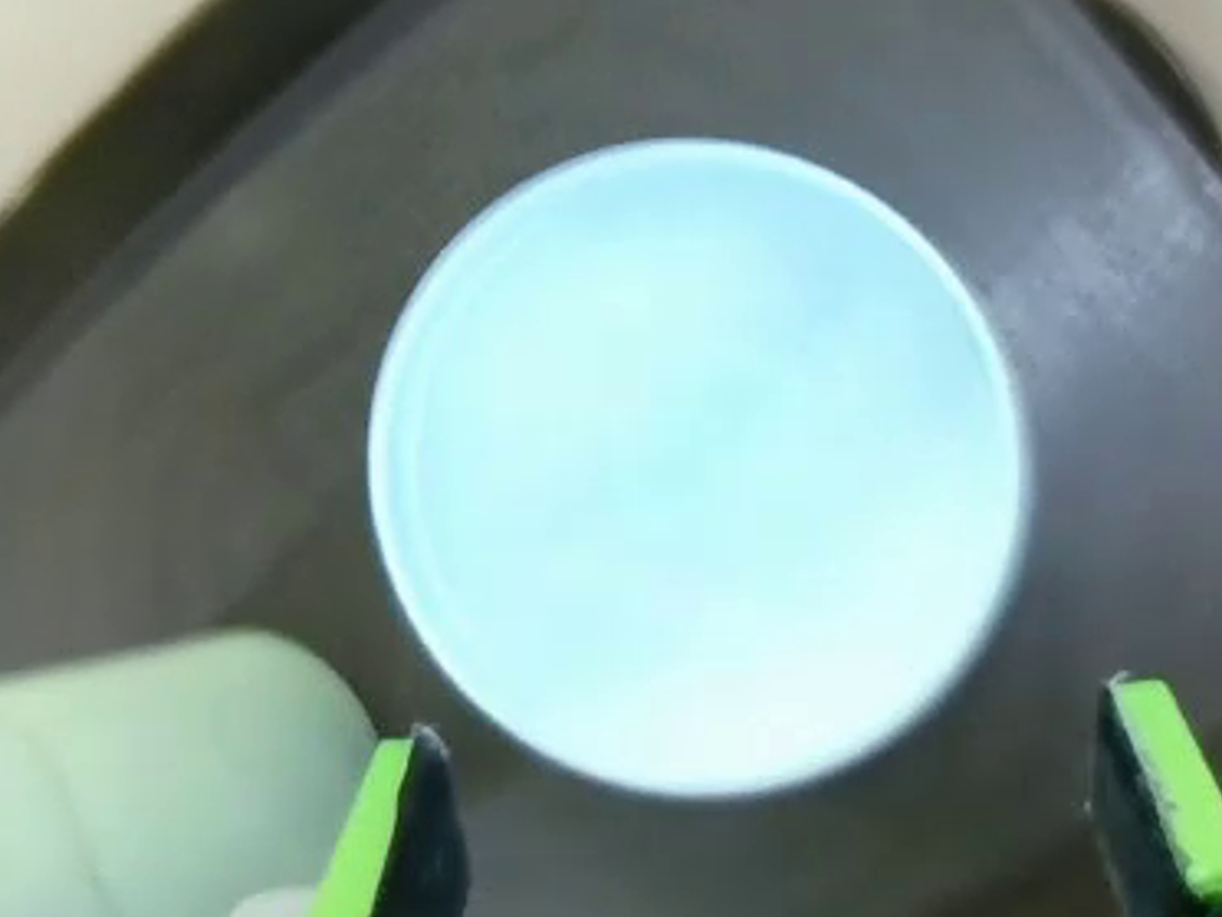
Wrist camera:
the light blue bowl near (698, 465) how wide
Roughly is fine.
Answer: 11 cm
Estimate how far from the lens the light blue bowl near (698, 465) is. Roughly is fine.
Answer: 21 cm
